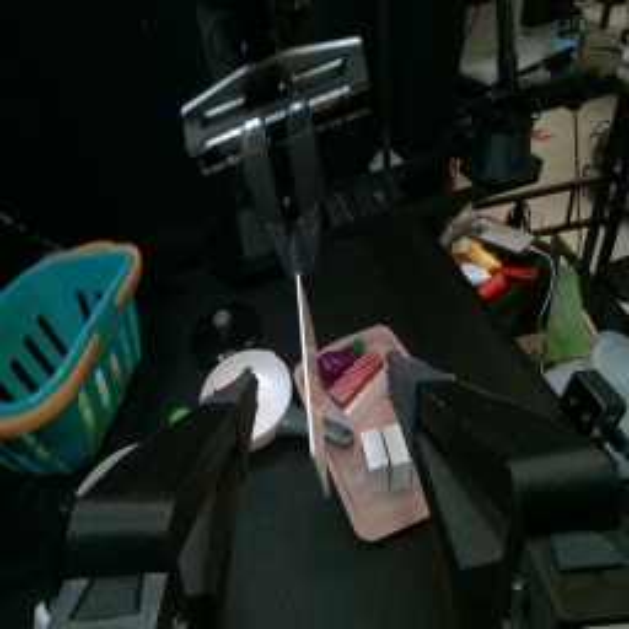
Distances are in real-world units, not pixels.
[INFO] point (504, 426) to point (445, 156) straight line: 880 millimeters
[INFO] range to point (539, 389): 458 millimeters
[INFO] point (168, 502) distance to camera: 73 millimeters
